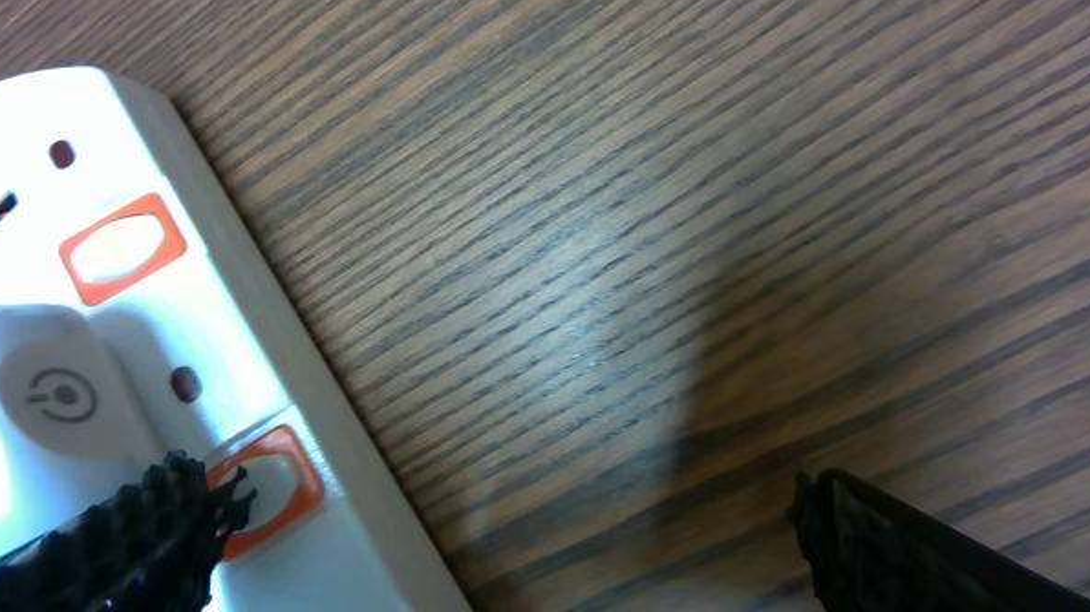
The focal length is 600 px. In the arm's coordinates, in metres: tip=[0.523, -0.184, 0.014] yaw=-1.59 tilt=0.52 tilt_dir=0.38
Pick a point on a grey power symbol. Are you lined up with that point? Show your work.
Grey power symbol: pixel (75, 390)
Where the gripper would land: (546, 463)
Offset right in the picture ≈ -0.065 m
Offset up in the picture ≈ 0.018 m
Picture right, in the arm's axes = (cos(yaw), sin(yaw)) = (cos(-1.59), sin(-1.59)) = (-0.019, -1.000)
Picture up, in the arm's axes = (-sin(yaw), cos(yaw)) = (1.000, -0.019)
Move = offset right · picture right + offset up · picture up = -0.065 · (-0.019, -1.000) + 0.018 · (1.000, -0.019) = (0.019, 0.065) m
Target = tip + move = (0.523, -0.184) + (0.019, 0.065) = (0.542, -0.119) m
Distance to move = √(0.019² + 0.065²) = 0.068 m
Lined up (within 0.02 m)? 0.068 ≥ 0.02, so no
